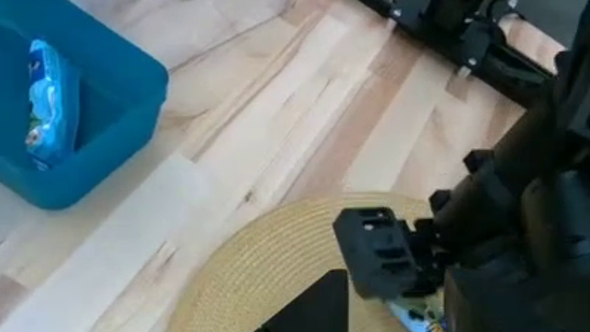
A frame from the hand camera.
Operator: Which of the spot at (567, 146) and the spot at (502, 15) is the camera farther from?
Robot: That's the spot at (502, 15).
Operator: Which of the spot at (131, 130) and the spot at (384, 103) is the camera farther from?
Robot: That's the spot at (384, 103).
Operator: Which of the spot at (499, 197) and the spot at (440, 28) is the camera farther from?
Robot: That's the spot at (440, 28).
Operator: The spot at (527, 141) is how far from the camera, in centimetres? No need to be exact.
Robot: Approximately 23 centimetres.
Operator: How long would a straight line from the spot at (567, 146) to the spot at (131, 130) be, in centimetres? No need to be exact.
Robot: Estimated: 29 centimetres.
